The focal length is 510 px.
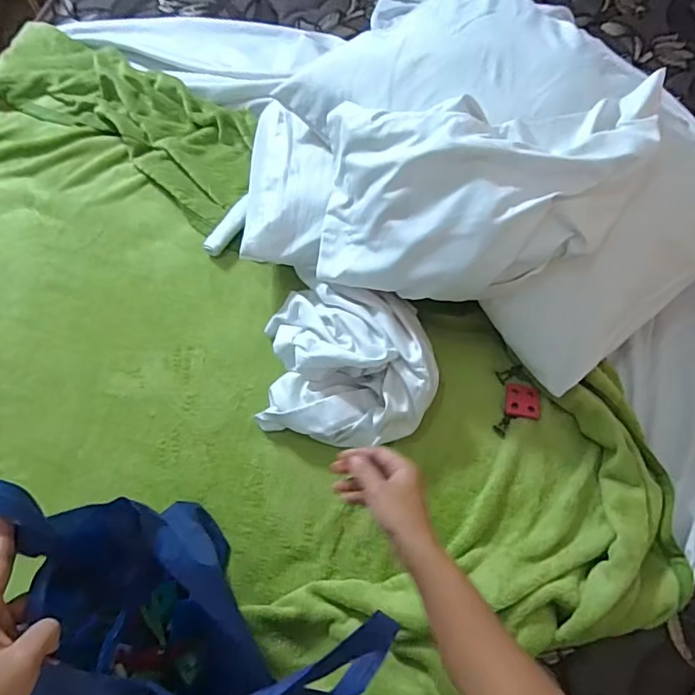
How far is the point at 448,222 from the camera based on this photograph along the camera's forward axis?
2.222 ft

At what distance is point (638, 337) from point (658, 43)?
78.8 centimetres

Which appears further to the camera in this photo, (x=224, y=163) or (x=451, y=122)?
(x=224, y=163)

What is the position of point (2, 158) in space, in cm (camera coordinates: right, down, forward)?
(-72.2, -39.5, 107.8)

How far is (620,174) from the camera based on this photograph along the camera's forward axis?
0.66m

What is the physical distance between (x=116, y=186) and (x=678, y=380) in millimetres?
1076

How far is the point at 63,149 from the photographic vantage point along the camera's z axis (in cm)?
107.4

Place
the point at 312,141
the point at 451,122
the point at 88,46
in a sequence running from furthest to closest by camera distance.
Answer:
the point at 88,46
the point at 312,141
the point at 451,122

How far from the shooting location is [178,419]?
0.81 metres

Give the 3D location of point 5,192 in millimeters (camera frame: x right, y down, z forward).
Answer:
(-684, -309, 1028)

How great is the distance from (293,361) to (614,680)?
23.79 inches

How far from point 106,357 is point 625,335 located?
2.706ft

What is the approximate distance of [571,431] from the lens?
0.78 meters

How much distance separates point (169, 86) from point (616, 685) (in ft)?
4.22

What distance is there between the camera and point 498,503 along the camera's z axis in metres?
0.74

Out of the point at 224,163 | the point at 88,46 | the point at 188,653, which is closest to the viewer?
the point at 188,653

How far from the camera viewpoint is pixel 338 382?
79.3 centimetres

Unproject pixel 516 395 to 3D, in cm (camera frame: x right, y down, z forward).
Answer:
(26.5, 7.6, 80.3)

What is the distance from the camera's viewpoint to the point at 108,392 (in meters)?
0.83

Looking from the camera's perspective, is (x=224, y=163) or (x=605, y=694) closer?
(x=605, y=694)

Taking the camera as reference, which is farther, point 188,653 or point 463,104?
point 463,104

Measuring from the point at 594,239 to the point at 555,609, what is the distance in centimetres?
47.9

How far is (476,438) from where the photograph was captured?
78.9 cm
